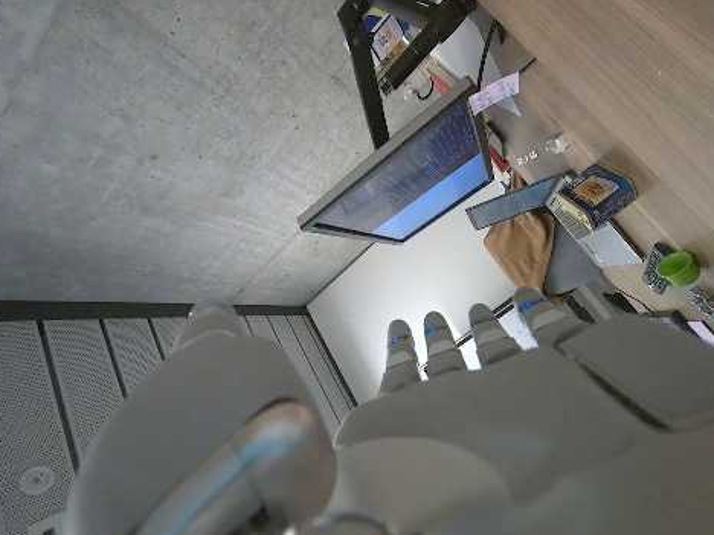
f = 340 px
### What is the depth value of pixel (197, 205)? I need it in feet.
4.5 feet

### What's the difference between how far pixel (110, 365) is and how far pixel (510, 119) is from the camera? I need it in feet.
1.6 feet

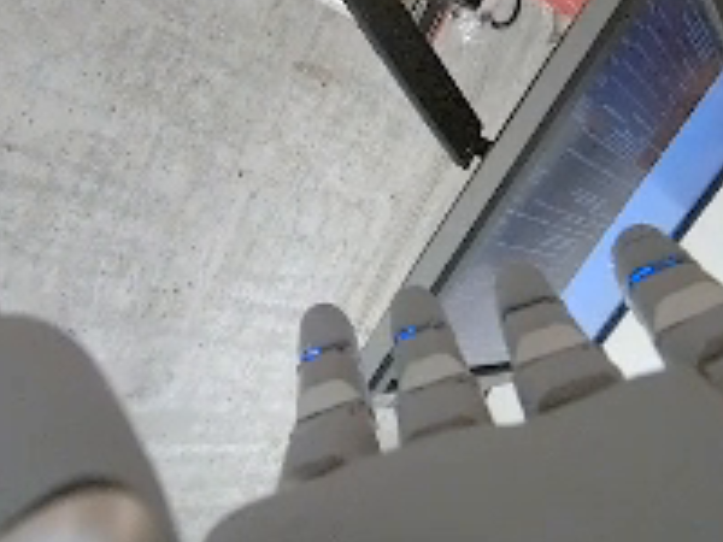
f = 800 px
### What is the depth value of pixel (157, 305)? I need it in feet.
4.3 feet

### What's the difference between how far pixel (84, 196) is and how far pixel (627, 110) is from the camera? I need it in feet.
1.5 feet

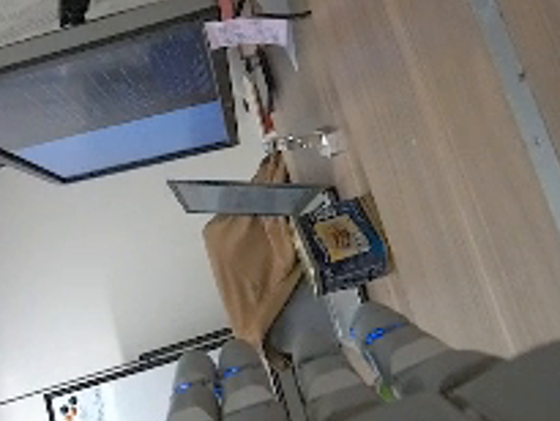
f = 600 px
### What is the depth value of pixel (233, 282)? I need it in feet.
6.0 feet

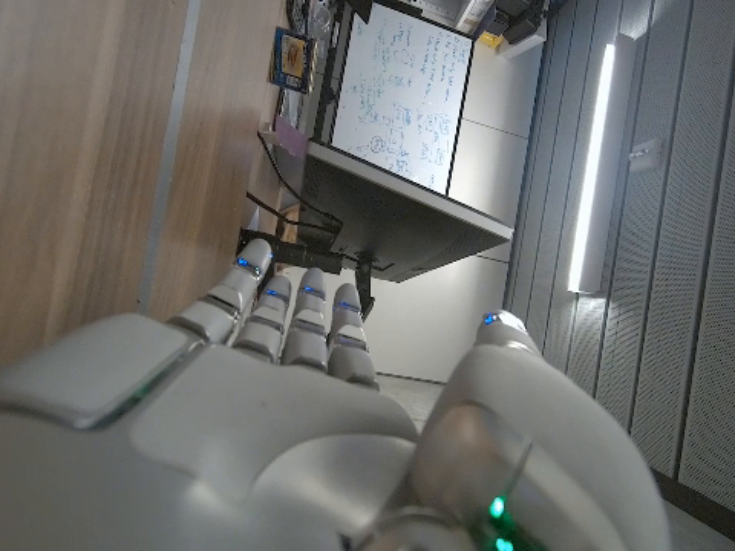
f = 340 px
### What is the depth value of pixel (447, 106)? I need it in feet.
5.8 feet

